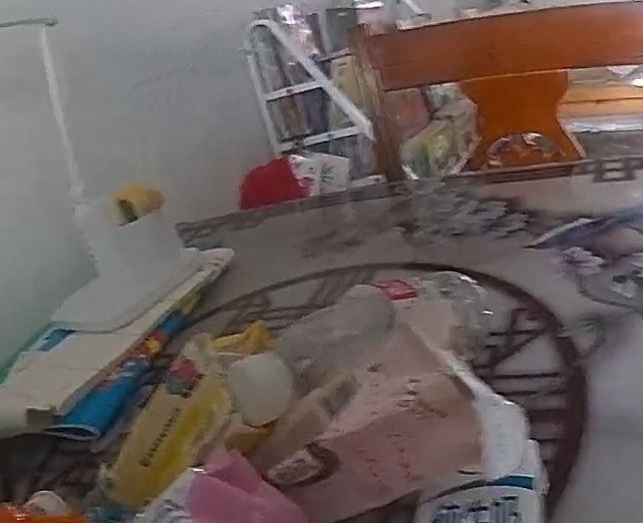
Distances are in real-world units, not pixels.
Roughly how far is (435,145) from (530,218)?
90.0 centimetres

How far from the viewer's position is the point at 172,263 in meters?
0.646

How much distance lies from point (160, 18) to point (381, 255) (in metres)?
0.699

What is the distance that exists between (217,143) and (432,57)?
0.513 metres

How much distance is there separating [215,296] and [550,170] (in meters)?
0.399

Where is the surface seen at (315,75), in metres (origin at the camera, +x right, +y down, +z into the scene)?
(-0.028, -0.367, 1.182)

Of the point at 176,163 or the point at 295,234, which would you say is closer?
the point at 295,234

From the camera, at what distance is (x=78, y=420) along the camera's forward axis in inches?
18.65

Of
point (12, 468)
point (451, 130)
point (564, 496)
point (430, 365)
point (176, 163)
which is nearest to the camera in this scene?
point (430, 365)

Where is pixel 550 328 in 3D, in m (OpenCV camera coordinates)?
(0.152, 0.043, 0.388)

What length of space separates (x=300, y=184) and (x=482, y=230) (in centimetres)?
68.7

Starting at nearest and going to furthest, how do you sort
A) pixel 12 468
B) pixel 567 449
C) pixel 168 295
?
pixel 567 449 < pixel 12 468 < pixel 168 295

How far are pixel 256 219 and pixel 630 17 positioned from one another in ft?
1.772

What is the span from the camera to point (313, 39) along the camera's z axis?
1.328 metres

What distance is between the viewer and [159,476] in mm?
310

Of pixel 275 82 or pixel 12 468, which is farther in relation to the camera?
pixel 275 82

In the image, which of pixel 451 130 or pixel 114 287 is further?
pixel 451 130

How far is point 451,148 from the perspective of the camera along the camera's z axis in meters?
1.533

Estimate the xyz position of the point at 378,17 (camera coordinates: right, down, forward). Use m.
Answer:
(0.118, -0.700, 1.661)

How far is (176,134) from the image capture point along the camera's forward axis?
105.1cm

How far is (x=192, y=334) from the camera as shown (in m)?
0.579

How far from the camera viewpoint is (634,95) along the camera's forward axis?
1804 mm

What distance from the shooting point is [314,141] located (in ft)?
4.079
